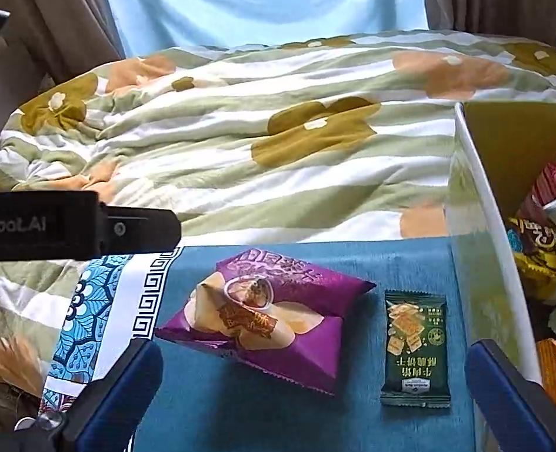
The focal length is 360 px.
Which has the lower depth value, pixel column 92, row 63 or pixel column 243, row 431?
Answer:
Pixel column 243, row 431
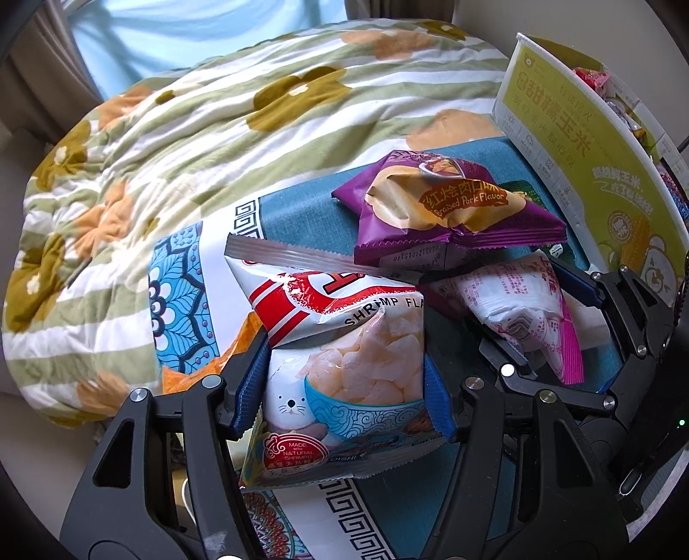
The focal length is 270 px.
Which has the lower depth value, pixel column 388, row 126 or pixel column 250, row 216?
Answer:
Pixel column 250, row 216
